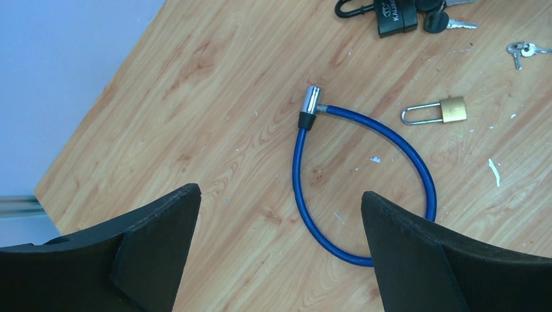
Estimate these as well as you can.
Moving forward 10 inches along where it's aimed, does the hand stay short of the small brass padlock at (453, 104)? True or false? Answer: False
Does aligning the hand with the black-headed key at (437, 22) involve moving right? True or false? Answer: True
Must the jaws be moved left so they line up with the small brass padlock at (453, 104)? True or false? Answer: False
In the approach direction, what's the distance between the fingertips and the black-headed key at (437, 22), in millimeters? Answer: The forward distance from the fingertips along the gripper's pointing direction to the black-headed key at (437, 22) is 292 millimeters.
